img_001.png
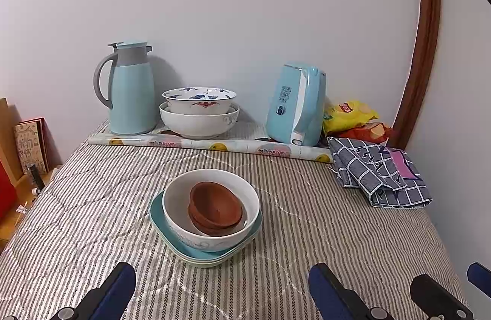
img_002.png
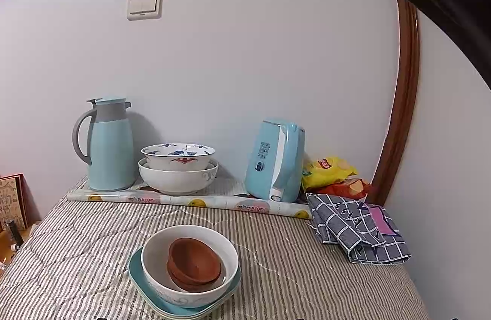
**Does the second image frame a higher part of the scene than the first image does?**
Yes

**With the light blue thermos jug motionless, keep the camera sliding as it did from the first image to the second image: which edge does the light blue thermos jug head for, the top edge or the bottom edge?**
The bottom edge

